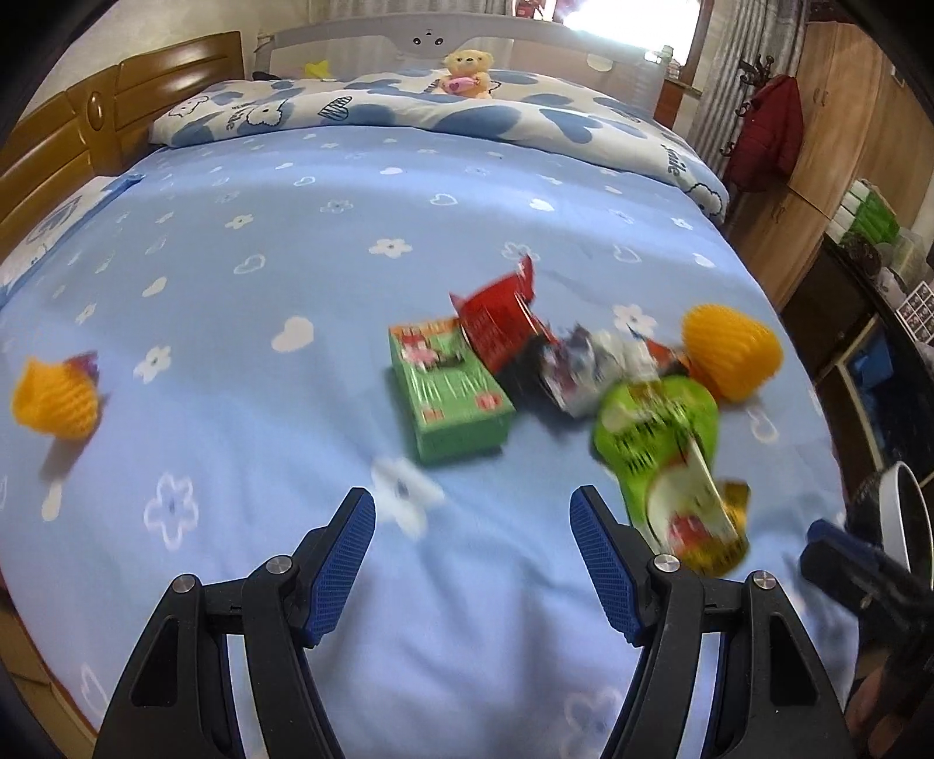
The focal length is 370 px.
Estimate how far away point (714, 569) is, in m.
0.137
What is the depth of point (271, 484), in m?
0.177
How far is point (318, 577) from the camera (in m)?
0.072
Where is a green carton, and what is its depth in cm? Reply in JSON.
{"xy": [462, 414], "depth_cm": 17.9}
